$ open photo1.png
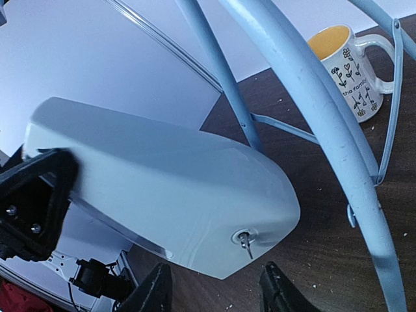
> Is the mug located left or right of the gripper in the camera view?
right
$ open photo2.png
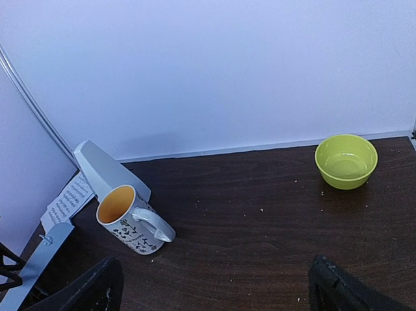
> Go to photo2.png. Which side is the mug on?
left
